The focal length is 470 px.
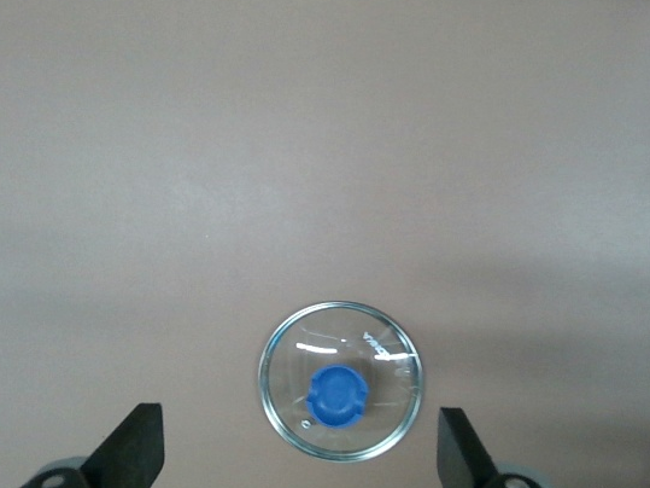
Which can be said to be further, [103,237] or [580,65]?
[103,237]

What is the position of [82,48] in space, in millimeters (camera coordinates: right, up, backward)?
(-265, 212, -515)

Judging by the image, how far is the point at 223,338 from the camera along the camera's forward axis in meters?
0.50

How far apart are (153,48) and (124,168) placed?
13.2cm

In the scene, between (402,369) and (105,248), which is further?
(105,248)

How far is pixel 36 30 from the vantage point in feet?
1.71

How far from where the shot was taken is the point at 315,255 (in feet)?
1.62

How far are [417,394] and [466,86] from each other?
0.32 m

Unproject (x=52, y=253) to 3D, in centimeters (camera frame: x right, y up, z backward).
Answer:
(-30.4, -1.0, -52.1)

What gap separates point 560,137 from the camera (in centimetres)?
46.9

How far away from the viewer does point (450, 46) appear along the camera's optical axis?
0.48 m

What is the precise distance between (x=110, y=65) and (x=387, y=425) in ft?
1.60

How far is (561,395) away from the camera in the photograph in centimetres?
47.0

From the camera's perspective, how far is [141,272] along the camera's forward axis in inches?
20.11

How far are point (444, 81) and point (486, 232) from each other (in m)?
0.16

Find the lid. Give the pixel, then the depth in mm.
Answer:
[338, 396], 435 mm

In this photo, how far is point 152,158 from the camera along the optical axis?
1.669ft
